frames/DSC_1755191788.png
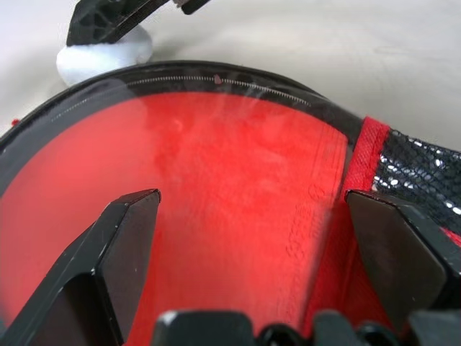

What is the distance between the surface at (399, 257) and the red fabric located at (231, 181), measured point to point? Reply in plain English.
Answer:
It comes to 6.7 cm.
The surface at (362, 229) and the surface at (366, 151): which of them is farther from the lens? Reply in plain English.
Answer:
The farther one is the surface at (366, 151).
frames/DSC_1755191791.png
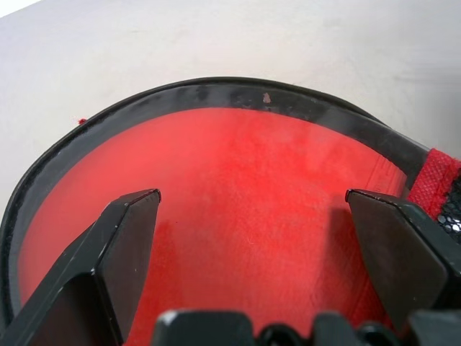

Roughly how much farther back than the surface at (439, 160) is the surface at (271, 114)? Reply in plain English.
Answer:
4.7 cm behind.
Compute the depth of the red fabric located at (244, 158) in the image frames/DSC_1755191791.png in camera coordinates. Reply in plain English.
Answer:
Depth: 13.1 cm.
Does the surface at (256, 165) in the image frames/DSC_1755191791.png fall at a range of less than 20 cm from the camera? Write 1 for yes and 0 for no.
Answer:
1
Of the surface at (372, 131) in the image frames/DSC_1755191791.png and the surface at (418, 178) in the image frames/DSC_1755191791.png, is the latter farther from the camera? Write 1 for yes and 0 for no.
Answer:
0
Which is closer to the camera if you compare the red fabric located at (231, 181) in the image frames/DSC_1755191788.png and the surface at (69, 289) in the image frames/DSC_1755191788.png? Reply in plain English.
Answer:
The surface at (69, 289) in the image frames/DSC_1755191788.png is in front.
